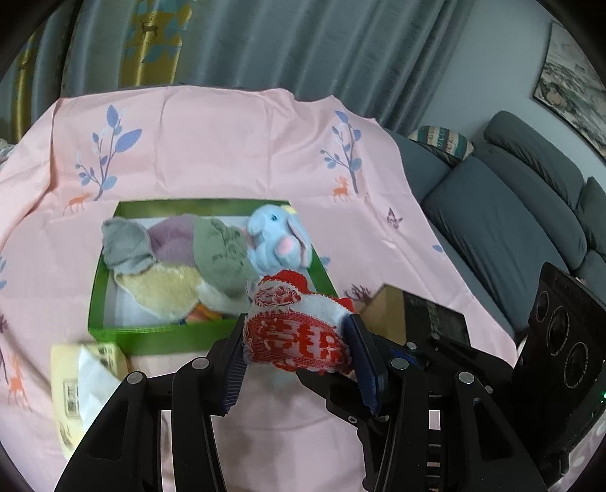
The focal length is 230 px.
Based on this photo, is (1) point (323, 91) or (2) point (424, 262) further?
(1) point (323, 91)

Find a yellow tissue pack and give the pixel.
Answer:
(87,379)

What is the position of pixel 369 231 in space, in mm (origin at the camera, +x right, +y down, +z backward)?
(155, -61, -508)

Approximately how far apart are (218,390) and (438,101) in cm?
157.7

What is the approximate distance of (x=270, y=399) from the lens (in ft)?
0.716

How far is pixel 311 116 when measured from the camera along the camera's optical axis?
20.70 inches

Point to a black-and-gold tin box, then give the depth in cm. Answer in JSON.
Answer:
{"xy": [420, 314], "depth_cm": 24.7}

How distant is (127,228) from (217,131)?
12.73 inches

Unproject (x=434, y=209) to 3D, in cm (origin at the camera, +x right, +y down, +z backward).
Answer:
(50.0, -18.5, -76.1)

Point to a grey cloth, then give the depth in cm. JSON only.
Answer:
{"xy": [125, 246], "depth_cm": 20.1}

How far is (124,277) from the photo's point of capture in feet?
0.729

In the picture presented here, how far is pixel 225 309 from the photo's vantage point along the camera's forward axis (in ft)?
0.702

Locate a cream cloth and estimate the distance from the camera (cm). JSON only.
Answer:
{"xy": [167, 291], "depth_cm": 21.1}

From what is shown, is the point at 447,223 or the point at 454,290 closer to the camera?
the point at 454,290

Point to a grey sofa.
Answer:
(511,212)

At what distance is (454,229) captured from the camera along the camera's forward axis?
691mm

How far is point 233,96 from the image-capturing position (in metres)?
0.424

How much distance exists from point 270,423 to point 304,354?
0.177 meters

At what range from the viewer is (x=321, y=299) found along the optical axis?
0.359ft

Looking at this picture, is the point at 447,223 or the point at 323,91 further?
the point at 323,91

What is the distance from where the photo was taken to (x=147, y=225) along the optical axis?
0.930 feet

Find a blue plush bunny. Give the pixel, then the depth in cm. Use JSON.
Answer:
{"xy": [277, 242], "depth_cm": 28.3}

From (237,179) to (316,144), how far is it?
0.694 feet
